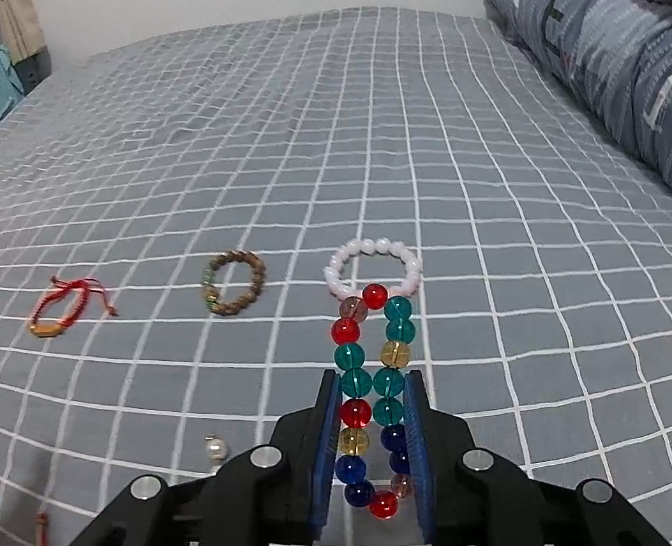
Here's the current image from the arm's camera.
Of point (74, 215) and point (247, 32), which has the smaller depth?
point (74, 215)
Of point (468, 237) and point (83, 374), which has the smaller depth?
point (83, 374)
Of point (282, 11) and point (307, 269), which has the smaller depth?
point (307, 269)
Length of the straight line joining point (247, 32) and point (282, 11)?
5.1 inches
